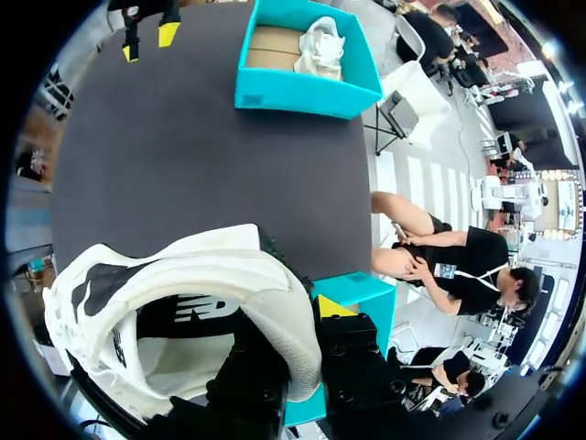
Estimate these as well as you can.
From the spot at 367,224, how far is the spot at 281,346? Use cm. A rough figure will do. 46 cm
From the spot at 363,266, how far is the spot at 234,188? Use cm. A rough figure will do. 37 cm
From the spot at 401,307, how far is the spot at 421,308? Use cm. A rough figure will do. 44 cm
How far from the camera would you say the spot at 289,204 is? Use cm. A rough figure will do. 41 cm
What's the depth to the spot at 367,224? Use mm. 485 mm
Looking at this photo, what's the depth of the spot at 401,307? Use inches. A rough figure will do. 66 in
